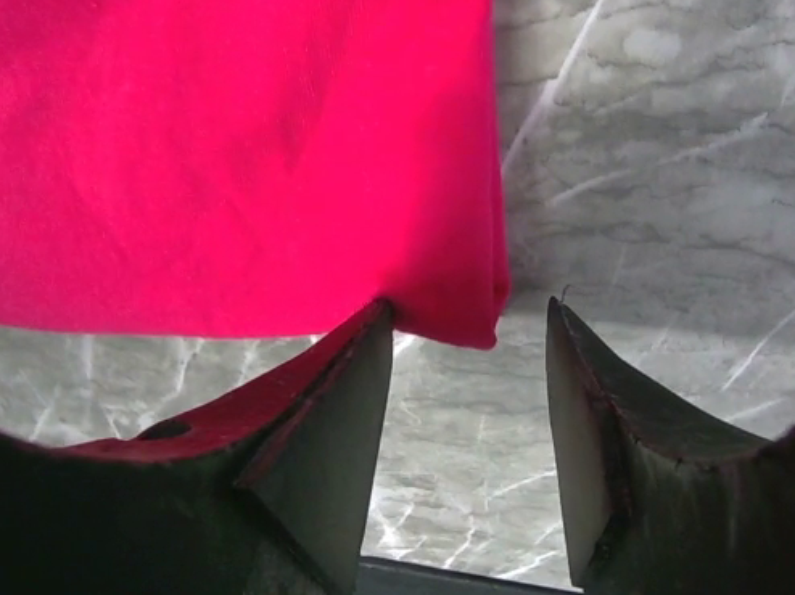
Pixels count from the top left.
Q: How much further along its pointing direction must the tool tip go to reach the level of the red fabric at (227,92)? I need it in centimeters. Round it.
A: 2 centimeters
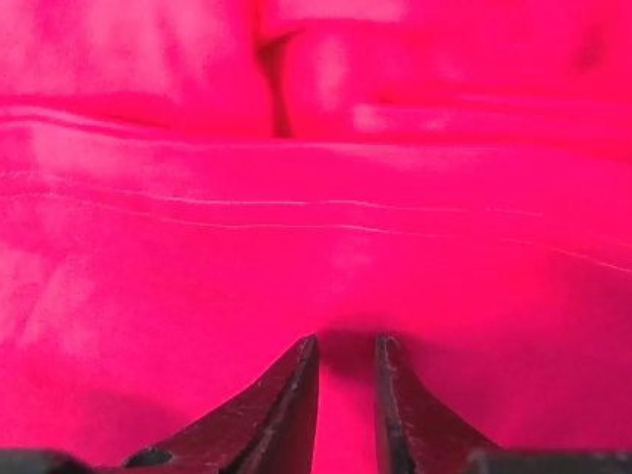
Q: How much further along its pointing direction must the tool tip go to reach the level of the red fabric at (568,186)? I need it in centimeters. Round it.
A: 1 centimeter
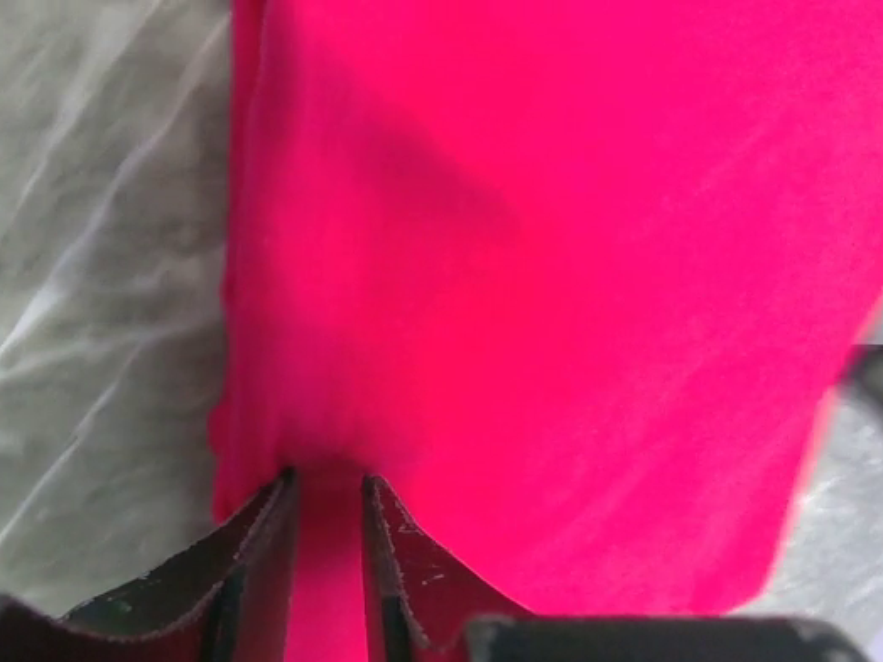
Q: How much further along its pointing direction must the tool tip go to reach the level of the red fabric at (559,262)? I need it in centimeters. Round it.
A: 5 centimeters
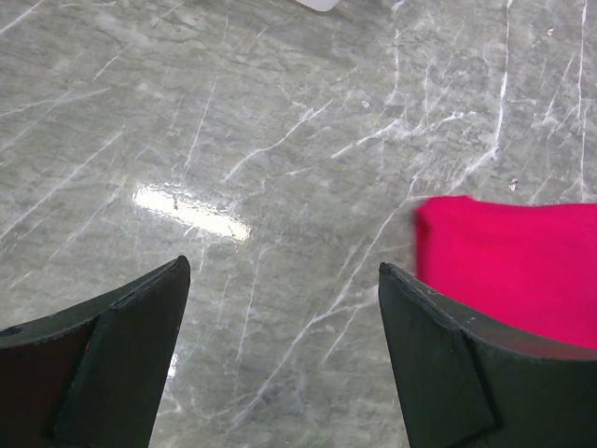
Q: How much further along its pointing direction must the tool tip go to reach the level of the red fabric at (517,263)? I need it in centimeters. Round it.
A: 12 centimeters
